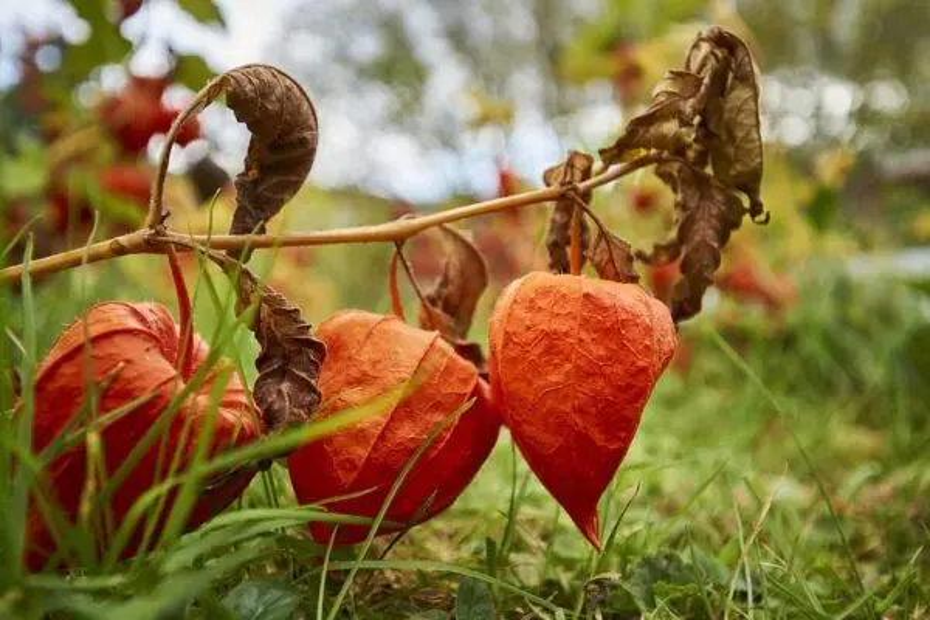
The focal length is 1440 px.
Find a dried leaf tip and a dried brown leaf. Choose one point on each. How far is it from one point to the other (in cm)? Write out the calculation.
Dried leaf tip: pixel (282, 357), depth ≈ 28.2 cm
Dried brown leaf: pixel (267, 141), depth ≈ 30.0 cm
Gap in the image plane ≈ 4.5 cm
Depth gap = 30.0 − 28.2 = 1.8 cm
Total distance = √(gap in the image plane² + depth gap²) = √(4.5² + 1.8²) = 4.8 cm
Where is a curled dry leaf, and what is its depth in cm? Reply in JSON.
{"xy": [732, 112], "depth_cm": 32.1}
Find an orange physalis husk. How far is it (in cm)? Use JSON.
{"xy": [575, 380], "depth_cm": 28.7}
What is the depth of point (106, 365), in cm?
26.5
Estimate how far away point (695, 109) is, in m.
0.31
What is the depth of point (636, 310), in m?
0.29
